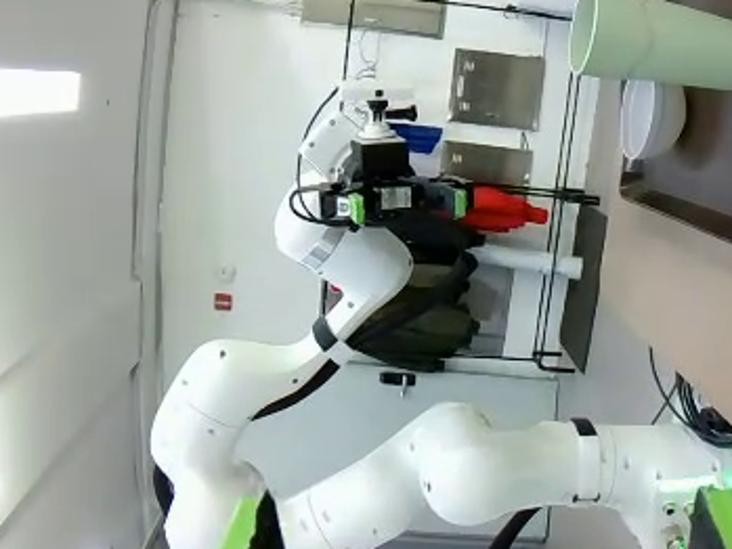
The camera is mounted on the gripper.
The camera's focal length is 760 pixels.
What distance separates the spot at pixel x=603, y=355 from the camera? About 3638 mm from the camera.
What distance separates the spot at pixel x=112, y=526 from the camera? About 3993 mm from the camera.
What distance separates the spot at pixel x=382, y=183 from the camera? About 803 mm from the camera.
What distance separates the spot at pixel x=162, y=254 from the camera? About 4644 mm from the camera.
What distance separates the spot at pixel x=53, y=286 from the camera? About 3284 mm from the camera.
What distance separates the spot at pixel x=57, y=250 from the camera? About 3285 mm from the camera.
